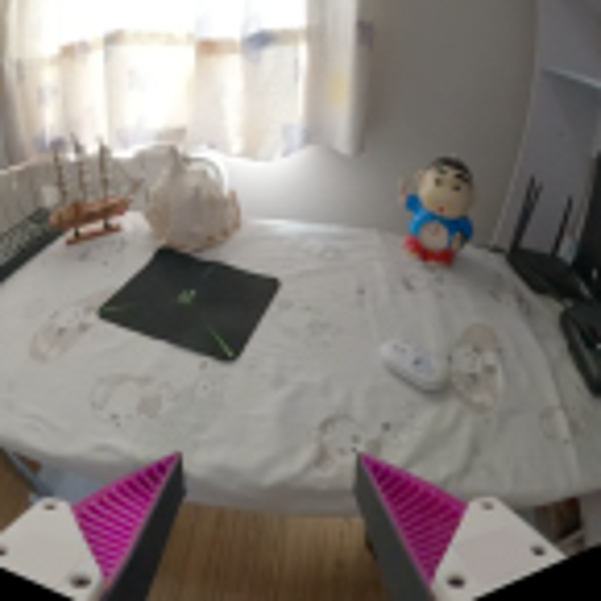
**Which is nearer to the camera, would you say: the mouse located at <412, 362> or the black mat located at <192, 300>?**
Between the mouse located at <412, 362> and the black mat located at <192, 300>, the one that comes first in depth is the mouse.

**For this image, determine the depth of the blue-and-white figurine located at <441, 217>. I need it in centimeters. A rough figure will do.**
The camera sees the blue-and-white figurine located at <441, 217> at a depth of 67 cm.

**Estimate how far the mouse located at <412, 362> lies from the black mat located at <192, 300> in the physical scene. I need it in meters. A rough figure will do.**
Taking depth into account, the black mat located at <192, 300> and the mouse located at <412, 362> are 0.35 m apart.

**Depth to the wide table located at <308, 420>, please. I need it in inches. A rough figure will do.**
The camera is separated from the wide table located at <308, 420> by 17 in.

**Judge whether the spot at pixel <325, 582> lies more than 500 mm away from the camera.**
yes

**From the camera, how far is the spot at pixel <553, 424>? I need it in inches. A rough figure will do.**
The spot at pixel <553, 424> sits 17 in from the camera.

